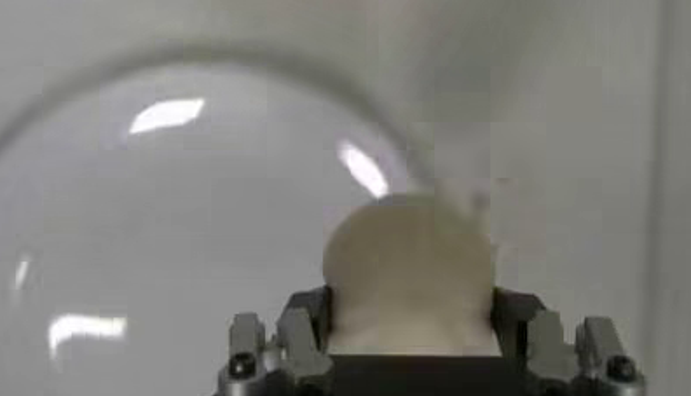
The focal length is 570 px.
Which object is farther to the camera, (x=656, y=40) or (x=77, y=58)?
(x=656, y=40)

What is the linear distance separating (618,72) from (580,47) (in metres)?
0.04

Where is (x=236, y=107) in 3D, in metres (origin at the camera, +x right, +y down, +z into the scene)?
(-0.070, -0.059, 0.370)

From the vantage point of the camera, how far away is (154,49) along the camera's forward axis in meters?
0.36

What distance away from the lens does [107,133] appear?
0.36 meters

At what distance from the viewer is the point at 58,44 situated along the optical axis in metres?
0.36

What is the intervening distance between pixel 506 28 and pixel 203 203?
0.25m

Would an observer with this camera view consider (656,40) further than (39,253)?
Yes

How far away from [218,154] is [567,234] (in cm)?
25.7

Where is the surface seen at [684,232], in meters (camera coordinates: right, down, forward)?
(0.263, 0.027, 0.425)

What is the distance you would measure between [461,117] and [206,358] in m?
0.23

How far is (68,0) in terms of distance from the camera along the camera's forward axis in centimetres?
35.7

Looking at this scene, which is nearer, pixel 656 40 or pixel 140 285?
pixel 140 285

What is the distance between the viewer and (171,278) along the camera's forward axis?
0.37 m

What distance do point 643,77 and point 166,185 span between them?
358 millimetres

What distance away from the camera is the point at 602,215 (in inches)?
16.64

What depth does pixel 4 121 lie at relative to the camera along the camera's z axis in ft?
1.16

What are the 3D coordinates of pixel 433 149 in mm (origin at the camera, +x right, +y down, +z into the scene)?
(62, -35, 397)

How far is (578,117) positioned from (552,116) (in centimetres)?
2.2

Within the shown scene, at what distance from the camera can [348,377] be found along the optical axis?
0.516 feet

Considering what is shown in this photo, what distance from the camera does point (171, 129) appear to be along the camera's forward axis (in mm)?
366
